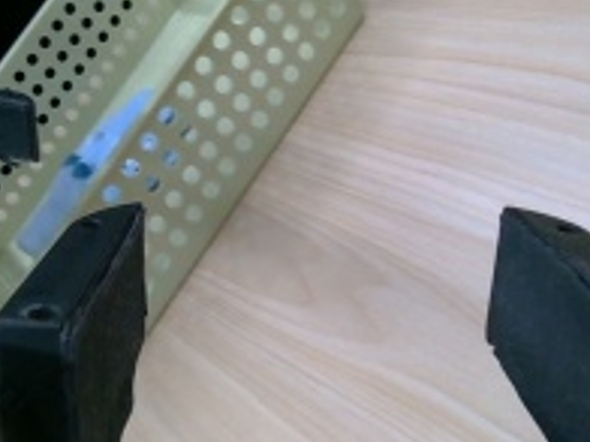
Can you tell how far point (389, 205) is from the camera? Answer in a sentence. The camera is separated from point (389, 205) by 296 millimetres.
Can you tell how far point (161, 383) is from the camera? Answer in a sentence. The camera is separated from point (161, 383) by 325 millimetres.
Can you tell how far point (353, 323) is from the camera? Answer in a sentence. The camera is separated from point (353, 323) by 277 millimetres.
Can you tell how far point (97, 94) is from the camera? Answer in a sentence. The camera is separated from point (97, 94) by 483 millimetres.
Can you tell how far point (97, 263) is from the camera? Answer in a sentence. The camera is separated from point (97, 263) by 79 millimetres.
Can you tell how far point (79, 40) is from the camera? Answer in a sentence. The camera is separated from point (79, 40) by 467 millimetres.
